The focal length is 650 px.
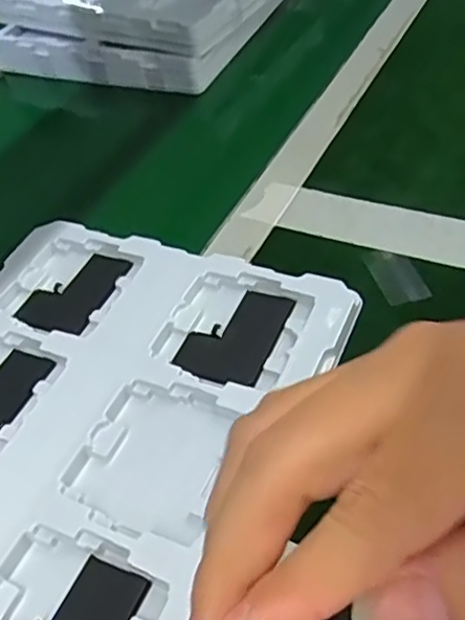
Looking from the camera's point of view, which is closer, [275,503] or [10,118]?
[275,503]

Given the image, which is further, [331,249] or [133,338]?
[331,249]

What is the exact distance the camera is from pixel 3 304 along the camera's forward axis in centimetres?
49.9

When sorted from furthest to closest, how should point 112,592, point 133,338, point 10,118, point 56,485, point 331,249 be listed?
point 10,118 > point 331,249 > point 133,338 > point 56,485 > point 112,592

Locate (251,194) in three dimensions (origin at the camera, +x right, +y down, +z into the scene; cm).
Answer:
(1.6, -9.8, 54.3)

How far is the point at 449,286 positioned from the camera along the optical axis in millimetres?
453

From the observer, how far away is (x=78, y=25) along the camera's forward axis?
71.0 centimetres

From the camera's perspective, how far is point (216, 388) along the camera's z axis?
41.1 centimetres

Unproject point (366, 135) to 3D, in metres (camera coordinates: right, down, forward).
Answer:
(0.121, -0.158, 0.570)

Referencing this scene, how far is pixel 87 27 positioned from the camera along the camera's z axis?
705mm

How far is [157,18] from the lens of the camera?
2.149 feet

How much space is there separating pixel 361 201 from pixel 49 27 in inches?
17.60

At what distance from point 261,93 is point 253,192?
0.322 metres

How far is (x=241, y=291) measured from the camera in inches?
18.37

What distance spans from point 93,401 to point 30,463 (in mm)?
51

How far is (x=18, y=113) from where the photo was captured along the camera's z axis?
3.320 feet

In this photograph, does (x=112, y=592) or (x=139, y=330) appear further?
(x=139, y=330)

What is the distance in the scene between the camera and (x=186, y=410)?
16.07 inches

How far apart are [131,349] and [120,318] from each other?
3.1 centimetres

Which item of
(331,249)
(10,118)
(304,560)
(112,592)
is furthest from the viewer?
(10,118)

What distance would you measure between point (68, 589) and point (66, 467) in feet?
0.220

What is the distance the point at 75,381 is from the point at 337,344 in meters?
0.172

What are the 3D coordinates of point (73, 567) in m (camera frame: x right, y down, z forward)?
(-0.083, 0.135, 0.357)
